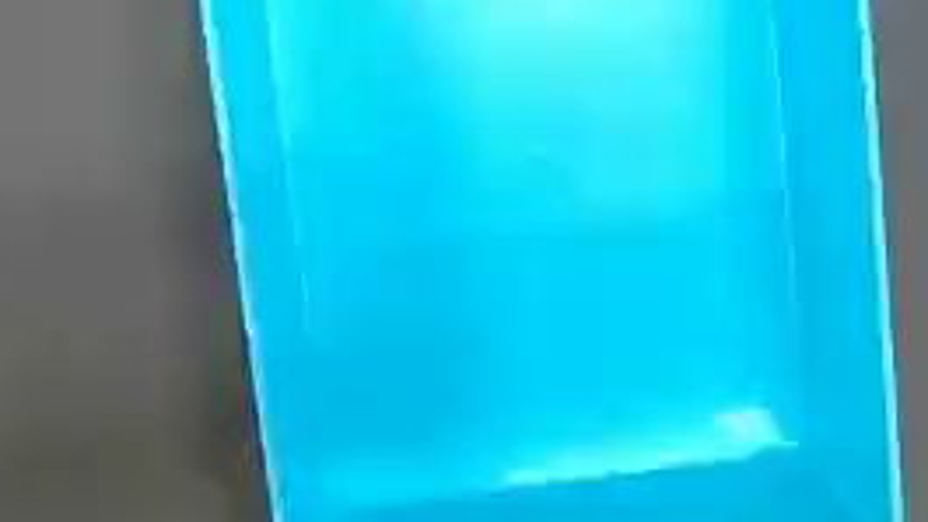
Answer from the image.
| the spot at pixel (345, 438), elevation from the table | 0 cm |
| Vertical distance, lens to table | 59 cm |
